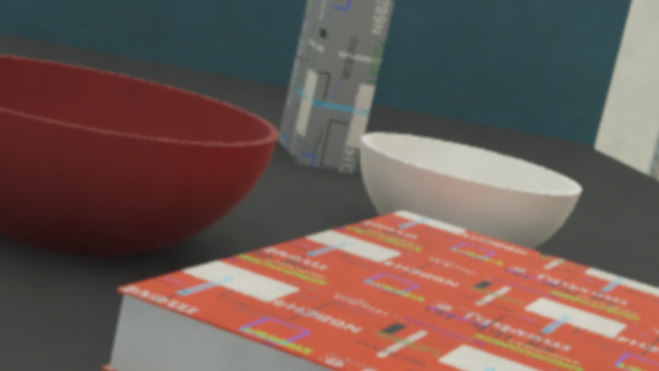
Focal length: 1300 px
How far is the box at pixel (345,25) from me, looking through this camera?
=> 837 mm
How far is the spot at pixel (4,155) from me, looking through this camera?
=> 488 mm
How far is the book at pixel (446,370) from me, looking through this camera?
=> 404 mm
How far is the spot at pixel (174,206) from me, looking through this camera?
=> 513 mm
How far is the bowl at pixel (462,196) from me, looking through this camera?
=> 642 mm
